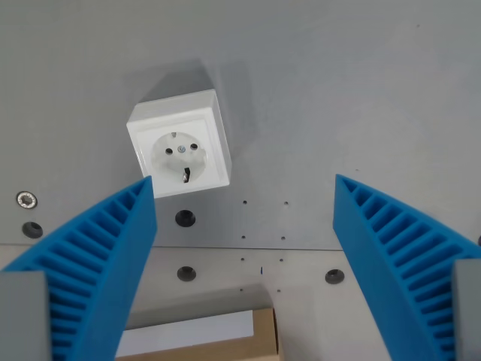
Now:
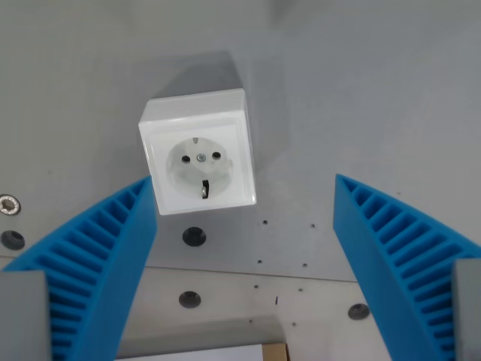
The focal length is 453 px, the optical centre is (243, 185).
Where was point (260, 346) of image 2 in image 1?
[251, 311]
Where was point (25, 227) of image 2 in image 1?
[42, 219]
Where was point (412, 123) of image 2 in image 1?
[362, 109]
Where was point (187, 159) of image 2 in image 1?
[170, 151]
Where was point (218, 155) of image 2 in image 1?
[195, 146]
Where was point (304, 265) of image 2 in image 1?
[283, 238]
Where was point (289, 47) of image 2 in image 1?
[249, 51]
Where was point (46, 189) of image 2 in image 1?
[57, 185]
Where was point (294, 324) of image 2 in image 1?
[279, 291]
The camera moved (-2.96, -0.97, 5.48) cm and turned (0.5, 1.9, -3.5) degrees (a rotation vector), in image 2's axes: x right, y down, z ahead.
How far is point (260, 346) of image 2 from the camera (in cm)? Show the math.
Same point in image 1: (251, 311)
Lens distortion: small
With the camera's turn undone = (251, 311) rotated by (-0.5, -1.9, 3.5) degrees = (228, 315)
Disparity in x = 228 - 260 = -32 px
Pixels from centre = 228 - 243 = -15 px
Depth = (focal length * move right - pixels from centre * move ahead) / disparity = (453 * (-2.96) - (-15) * 5.48) / (-32) = (-1340.88 - (-82.2)) / (-32) = -1258.68 / (-32) = 39.3 cm
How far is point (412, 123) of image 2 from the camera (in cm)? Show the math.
Same point in image 1: (362, 109)
Lens distortion: small
With the camera's turn undone = (362, 109) rotated by (-0.5, -1.9, 3.5) degrees = (350, 121)
Disparity in x = 350 - 412 = -62 px
Pixels from centre = 350 - 243 = 107 px
Depth = (focal length * move right - pixels from centre * move ahead) / disparity = (453 * (-2.96) - 107 * 5.48) / (-62) = (-1340.88 - 586.36) / (-62) = -1927.24 / (-62) = 31.1 cm
